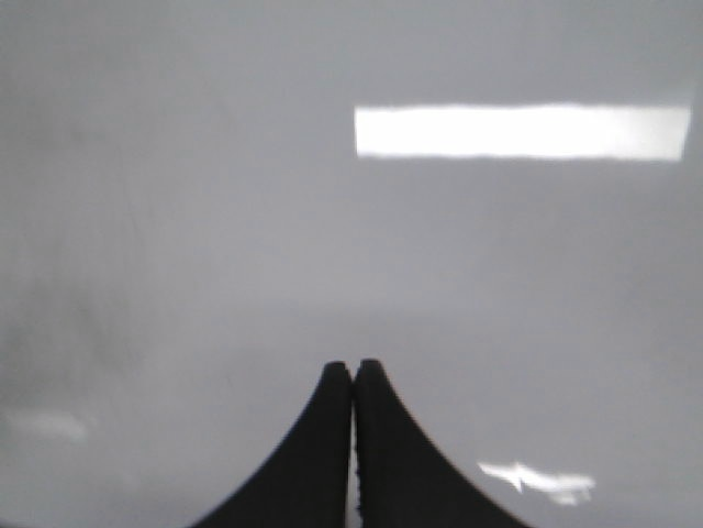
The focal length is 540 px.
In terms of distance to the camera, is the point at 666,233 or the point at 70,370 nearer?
the point at 666,233

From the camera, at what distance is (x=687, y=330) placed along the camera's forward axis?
17.3 centimetres

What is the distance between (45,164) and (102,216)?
0.125 feet

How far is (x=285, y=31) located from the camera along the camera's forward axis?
225mm

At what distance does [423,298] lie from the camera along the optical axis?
0.619ft

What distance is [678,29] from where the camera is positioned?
0.647ft

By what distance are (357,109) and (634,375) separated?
0.443 feet

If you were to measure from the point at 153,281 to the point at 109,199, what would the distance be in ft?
0.135

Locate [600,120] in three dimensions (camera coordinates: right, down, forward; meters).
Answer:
(0.088, -0.047, 0.194)

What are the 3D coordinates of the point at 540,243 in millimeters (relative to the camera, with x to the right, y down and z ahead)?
(64, -3, 187)

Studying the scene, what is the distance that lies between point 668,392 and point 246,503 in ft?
0.494

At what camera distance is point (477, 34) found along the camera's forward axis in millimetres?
210

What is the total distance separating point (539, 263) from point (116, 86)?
18.8cm

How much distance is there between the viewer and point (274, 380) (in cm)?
19.0

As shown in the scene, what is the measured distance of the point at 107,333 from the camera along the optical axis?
0.204 metres

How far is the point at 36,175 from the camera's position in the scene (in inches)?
8.96

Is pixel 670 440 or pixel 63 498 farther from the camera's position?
pixel 63 498

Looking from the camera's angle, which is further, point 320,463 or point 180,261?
point 180,261

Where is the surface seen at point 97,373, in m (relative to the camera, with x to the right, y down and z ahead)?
(-0.096, 0.045, 0.201)

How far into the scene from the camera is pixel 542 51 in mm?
204

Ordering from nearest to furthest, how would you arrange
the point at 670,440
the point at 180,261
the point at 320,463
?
1. the point at 320,463
2. the point at 670,440
3. the point at 180,261

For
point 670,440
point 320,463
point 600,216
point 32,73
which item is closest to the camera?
point 320,463

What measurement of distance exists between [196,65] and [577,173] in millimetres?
159
